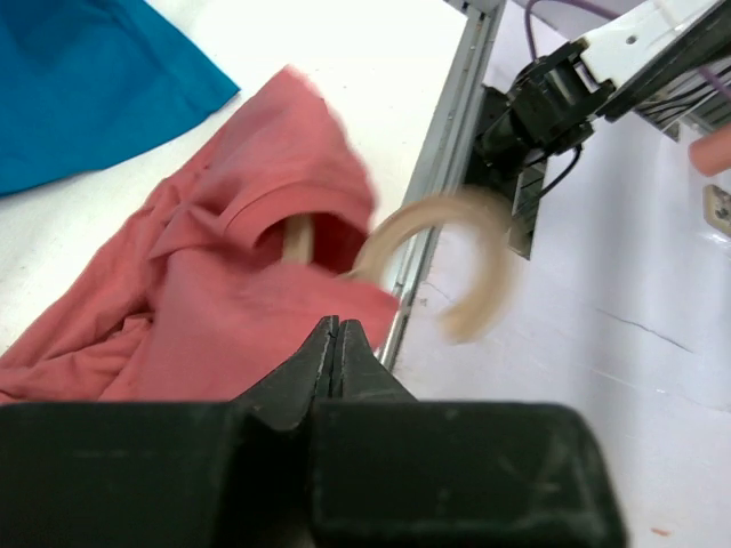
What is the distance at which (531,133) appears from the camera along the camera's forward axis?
17.34 inches

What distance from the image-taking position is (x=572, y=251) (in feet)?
1.816

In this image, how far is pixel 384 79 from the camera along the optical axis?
517mm

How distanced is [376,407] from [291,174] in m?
0.226

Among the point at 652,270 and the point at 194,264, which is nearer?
the point at 194,264

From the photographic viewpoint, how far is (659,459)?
0.501 metres

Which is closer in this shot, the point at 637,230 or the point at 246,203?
the point at 246,203

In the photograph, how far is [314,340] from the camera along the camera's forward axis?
0.394 feet

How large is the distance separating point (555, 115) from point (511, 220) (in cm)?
14.1

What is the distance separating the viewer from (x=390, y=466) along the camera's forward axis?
3.2cm

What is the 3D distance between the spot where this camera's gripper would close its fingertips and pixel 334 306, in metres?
0.045

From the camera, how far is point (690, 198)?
27.02 inches

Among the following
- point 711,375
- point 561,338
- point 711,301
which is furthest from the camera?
point 711,301

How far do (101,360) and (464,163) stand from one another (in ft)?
1.349

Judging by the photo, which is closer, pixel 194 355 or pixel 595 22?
pixel 194 355

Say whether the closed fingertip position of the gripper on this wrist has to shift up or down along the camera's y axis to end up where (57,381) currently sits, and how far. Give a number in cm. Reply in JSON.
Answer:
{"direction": "down", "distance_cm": 4.9}

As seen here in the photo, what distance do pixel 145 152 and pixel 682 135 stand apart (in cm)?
80.6

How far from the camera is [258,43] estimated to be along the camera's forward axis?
0.465 m

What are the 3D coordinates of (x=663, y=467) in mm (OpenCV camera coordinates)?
(345, 213, 500)

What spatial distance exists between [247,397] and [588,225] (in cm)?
59.8

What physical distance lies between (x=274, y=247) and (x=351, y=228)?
0.153ft

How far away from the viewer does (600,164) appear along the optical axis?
626mm

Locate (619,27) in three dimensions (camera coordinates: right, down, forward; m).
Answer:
(0.221, -0.211, 0.373)

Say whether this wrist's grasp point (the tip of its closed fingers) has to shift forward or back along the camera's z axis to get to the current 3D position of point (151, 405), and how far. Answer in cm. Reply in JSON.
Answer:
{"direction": "back", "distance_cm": 11.4}

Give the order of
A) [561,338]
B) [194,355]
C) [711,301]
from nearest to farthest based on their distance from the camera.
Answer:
[194,355]
[561,338]
[711,301]

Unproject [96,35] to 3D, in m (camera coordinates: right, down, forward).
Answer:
(-0.229, -0.214, 0.391)

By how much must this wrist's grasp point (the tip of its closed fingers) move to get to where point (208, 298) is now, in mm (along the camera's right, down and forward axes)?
(-73, -6, 88)
